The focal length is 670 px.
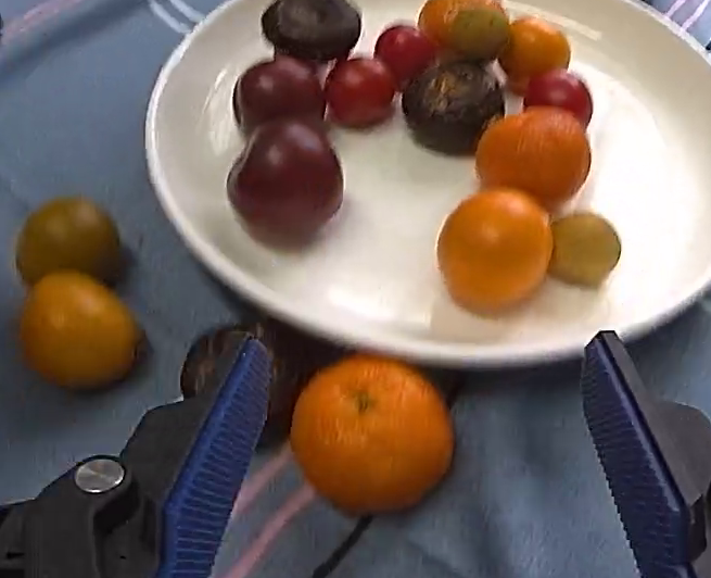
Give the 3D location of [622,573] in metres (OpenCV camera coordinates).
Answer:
(0.075, 0.087, 0.175)

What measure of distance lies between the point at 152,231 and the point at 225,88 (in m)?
0.078

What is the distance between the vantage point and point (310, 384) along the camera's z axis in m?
0.189

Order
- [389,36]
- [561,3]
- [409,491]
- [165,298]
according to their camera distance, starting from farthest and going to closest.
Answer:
[561,3] → [389,36] → [165,298] → [409,491]

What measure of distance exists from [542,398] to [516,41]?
16.3cm

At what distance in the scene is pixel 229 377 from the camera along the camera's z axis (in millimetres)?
106

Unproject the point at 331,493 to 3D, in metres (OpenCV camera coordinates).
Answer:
(-0.007, 0.058, 0.182)

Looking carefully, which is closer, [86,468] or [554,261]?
[86,468]

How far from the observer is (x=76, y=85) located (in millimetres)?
315

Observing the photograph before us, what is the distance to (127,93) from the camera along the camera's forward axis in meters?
0.313

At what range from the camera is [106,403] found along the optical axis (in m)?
0.216

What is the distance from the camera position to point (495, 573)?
6.83 inches

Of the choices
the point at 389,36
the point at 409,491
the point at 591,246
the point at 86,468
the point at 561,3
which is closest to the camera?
the point at 86,468

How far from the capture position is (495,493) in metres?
0.187

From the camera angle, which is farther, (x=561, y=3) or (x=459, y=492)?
(x=561, y=3)

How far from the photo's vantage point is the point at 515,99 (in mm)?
293

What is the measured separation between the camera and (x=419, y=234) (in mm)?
252

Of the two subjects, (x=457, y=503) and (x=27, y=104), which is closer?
(x=457, y=503)

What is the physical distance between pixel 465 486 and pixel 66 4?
0.365 meters

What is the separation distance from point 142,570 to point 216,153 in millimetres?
224

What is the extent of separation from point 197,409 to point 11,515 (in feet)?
0.107

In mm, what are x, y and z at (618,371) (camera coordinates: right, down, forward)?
(41, 14, 99)
